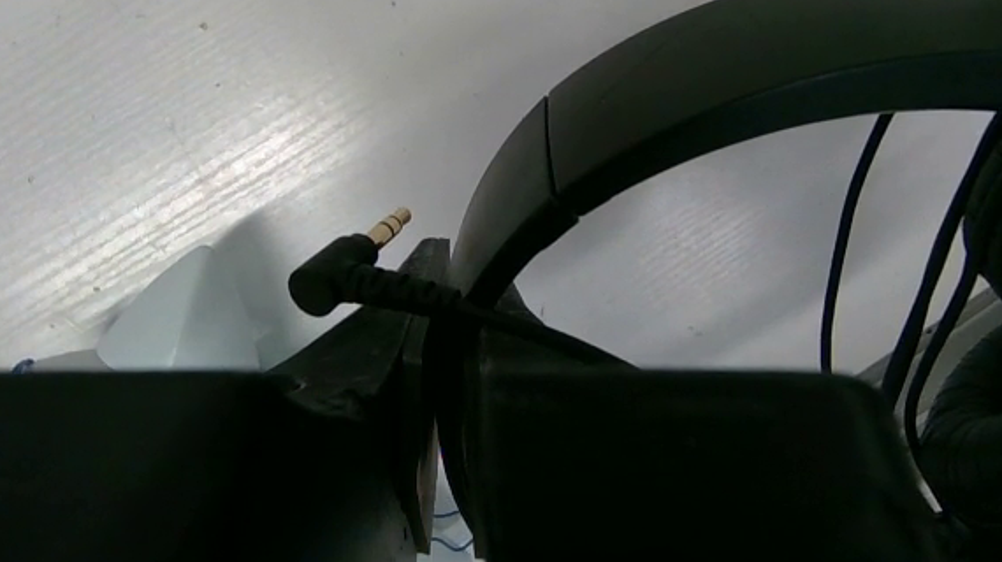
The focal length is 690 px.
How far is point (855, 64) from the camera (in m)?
0.07
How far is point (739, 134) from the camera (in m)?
0.07
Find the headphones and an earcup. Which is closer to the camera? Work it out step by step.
Headphones: at (770, 58), depth: about 7.3 cm
Earcup: at (985, 441), depth: about 13.2 cm
Comparison: 7.3 < 13.2
Closer to the camera: headphones
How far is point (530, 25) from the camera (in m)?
0.28
